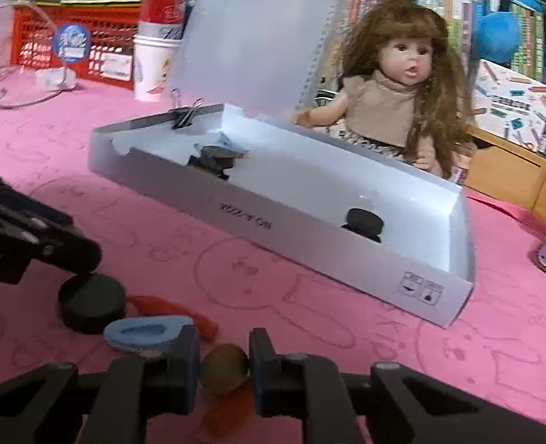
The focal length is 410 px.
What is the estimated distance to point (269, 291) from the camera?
240 millimetres

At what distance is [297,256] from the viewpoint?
271mm

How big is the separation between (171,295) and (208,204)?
0.287 feet

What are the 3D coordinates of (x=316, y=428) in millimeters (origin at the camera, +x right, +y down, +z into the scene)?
(8, 35, 65)

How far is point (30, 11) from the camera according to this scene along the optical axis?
26.56 inches

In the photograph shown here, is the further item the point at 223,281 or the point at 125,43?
the point at 125,43

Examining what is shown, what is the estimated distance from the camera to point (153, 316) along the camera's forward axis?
180 mm

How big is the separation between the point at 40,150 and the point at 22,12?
1.932 feet

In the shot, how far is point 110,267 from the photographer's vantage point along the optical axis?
22.1 centimetres

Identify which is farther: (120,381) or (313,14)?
(313,14)

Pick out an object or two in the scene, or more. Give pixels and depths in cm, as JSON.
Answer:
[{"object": "black disc", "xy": [91, 306], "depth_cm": 17.5}]

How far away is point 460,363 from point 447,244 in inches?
6.41

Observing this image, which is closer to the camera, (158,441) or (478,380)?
(158,441)

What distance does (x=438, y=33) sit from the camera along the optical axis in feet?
1.44

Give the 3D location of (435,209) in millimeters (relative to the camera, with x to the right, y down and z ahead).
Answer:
(179, -14, 434)

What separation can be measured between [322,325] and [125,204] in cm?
16.4

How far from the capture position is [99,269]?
21.7cm

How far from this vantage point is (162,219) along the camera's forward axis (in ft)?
0.92
